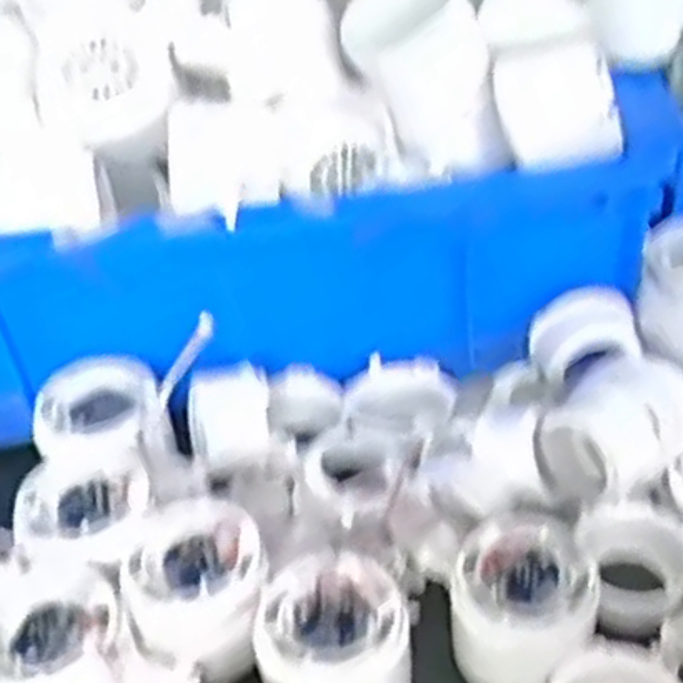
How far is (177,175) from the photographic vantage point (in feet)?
1.57

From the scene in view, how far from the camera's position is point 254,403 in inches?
19.42

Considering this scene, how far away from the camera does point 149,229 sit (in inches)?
18.46

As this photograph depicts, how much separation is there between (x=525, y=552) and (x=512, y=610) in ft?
0.10

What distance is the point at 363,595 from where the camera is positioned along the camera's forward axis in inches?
15.92

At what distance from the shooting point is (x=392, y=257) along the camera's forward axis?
49.4 cm

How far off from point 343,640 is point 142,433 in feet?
0.50

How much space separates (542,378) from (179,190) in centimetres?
19.2

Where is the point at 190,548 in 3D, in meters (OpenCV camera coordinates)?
(-0.061, 0.085, 0.430)

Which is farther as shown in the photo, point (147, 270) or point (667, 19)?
point (667, 19)

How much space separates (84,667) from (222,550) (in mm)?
70

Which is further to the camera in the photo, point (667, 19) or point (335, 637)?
point (667, 19)

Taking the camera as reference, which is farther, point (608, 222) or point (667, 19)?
point (667, 19)

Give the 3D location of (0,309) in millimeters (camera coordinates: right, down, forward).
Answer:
(-154, -14, 498)

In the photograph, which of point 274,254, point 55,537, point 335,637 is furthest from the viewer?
point 274,254

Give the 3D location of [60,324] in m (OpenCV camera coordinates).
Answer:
(-0.130, -0.007, 0.506)

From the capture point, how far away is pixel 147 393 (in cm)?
50.0

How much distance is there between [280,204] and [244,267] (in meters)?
0.04

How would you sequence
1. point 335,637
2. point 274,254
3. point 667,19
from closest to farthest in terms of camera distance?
1. point 335,637
2. point 274,254
3. point 667,19

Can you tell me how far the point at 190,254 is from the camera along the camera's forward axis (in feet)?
1.57

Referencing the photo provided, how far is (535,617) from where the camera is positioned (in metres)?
0.39

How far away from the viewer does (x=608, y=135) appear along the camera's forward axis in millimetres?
492

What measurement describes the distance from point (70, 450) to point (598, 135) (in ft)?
0.93
